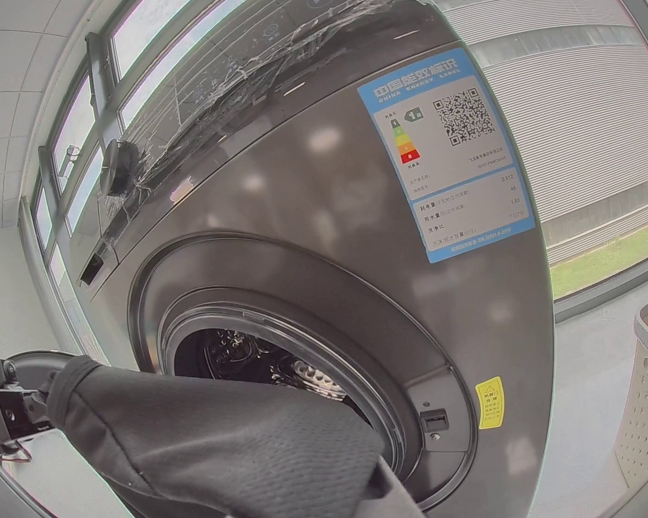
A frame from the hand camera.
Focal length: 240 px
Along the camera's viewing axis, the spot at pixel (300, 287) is 17.6 centimeters out.
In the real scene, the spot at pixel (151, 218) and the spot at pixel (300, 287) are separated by 16.1 centimeters, point to point.
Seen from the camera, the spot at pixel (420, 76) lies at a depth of 11.2 centimeters.
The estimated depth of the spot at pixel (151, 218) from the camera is 19.9 centimeters.
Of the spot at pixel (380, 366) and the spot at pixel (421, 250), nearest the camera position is the spot at pixel (421, 250).
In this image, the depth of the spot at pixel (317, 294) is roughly 17.3 centimeters.
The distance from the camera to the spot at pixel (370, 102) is 12.3 centimeters.
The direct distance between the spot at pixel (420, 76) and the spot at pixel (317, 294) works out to 15.3 centimeters.
